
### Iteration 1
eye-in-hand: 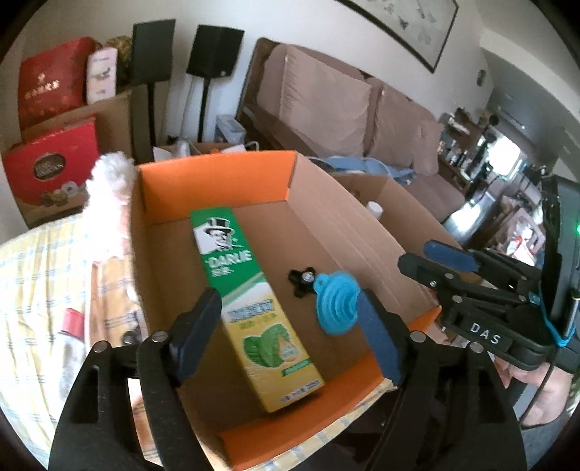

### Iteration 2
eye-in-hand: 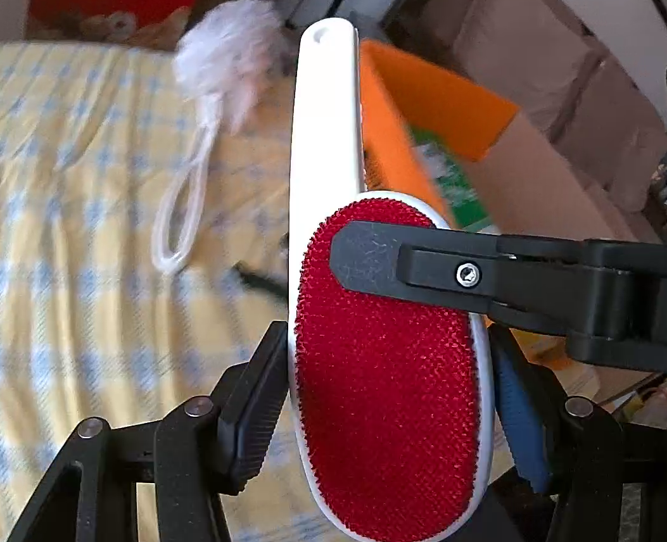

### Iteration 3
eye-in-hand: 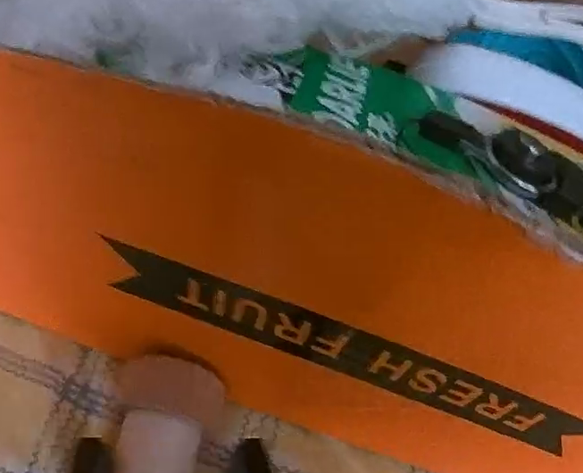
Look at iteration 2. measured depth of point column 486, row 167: 456 mm
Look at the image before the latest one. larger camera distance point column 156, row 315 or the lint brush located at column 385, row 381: Point column 156, row 315
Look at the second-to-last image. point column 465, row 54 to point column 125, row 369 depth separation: 678 mm
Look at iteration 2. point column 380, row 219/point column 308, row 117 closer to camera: Point column 380, row 219
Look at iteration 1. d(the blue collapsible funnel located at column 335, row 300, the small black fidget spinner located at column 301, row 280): 51 mm
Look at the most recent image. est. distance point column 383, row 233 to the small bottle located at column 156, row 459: 69 mm
